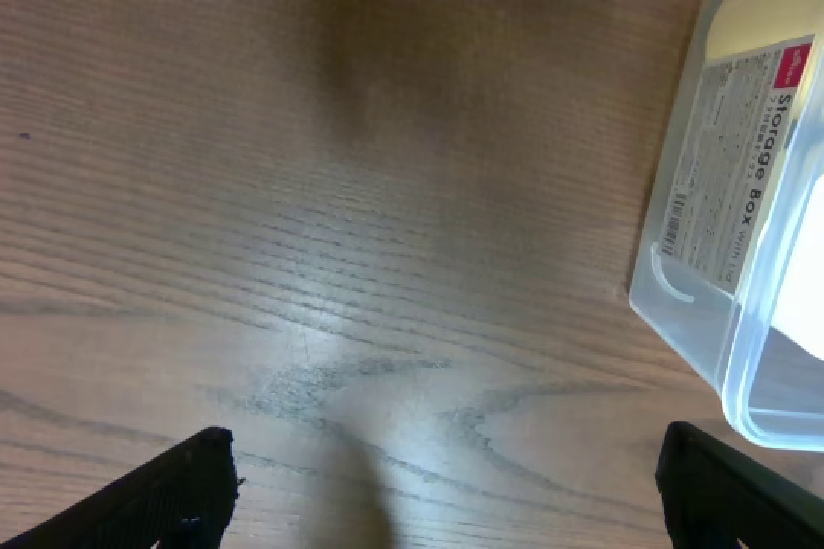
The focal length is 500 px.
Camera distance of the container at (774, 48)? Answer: 0.158 metres
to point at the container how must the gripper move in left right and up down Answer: 0.109 metres to the right and 0.069 metres up
